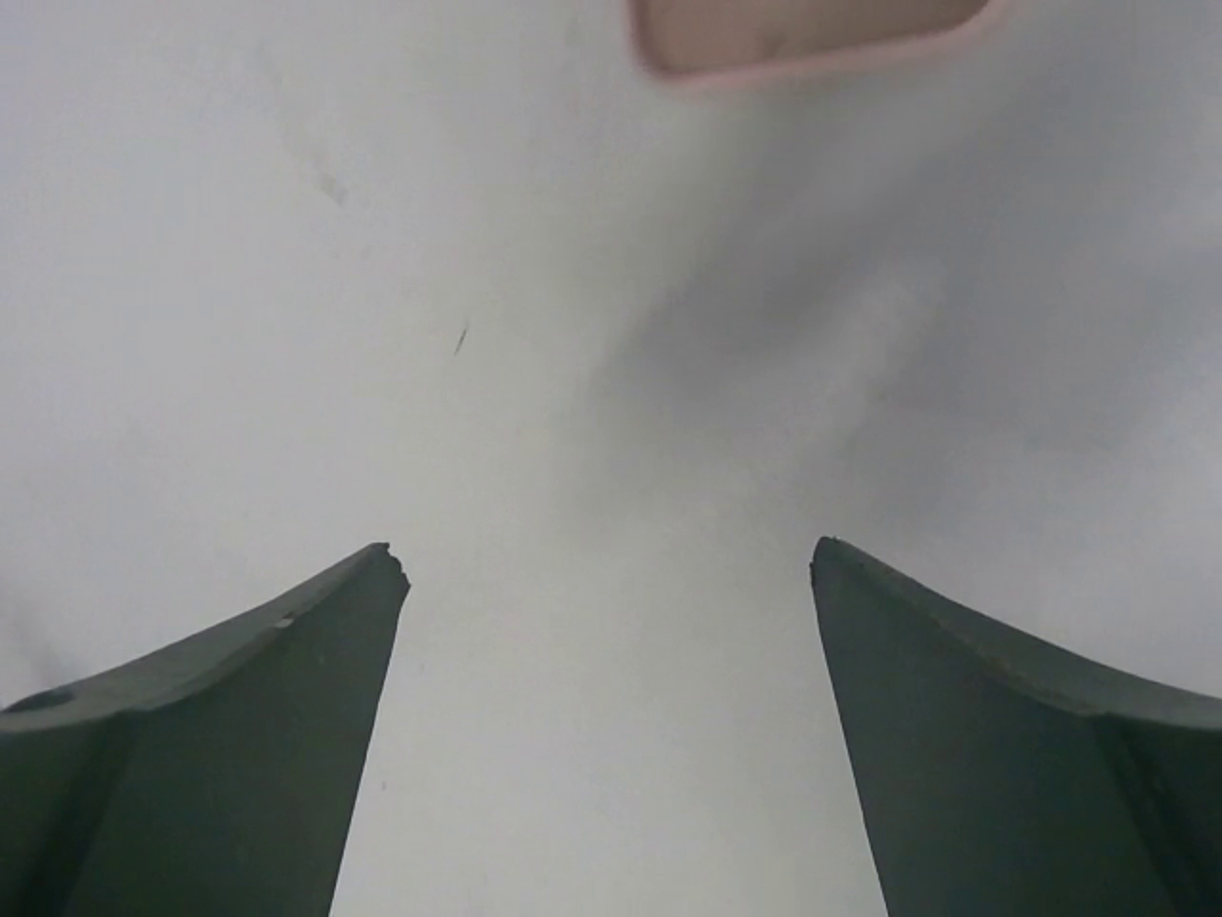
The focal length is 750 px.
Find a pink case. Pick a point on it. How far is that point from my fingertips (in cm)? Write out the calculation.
Where the fingertips would meet: pixel (606, 556), depth ~ 14.9 cm
Pink case: pixel (694, 42), depth ~ 16.8 cm
Ahead = object depth - fingertip depth = 16.8 - 14.9 = 1.9 cm
Right of the fingertips ~ 2.0 cm
Down from the fingertips ~ -11.4 cm
Straight-line distance = sqrt(ahead**2 + right**2 + down**2) = sqrt(1.9**2 + 2.0**2 + (-11.4)**2) = 11.7 cm
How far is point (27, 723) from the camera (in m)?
0.065
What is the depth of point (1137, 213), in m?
0.143
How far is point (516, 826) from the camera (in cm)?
33.8
